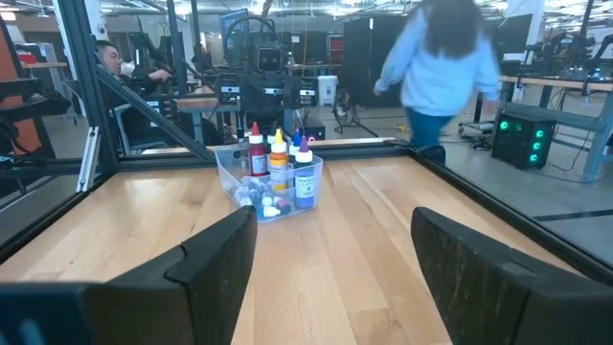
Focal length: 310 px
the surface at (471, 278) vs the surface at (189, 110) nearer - The surface at (471, 278)
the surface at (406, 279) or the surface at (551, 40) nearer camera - The surface at (406, 279)
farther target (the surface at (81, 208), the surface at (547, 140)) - The surface at (547, 140)
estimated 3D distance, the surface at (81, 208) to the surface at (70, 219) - 0.040 meters
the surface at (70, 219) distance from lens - 0.508 meters
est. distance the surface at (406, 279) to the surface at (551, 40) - 3.814 meters
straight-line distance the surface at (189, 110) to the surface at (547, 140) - 3.309 meters
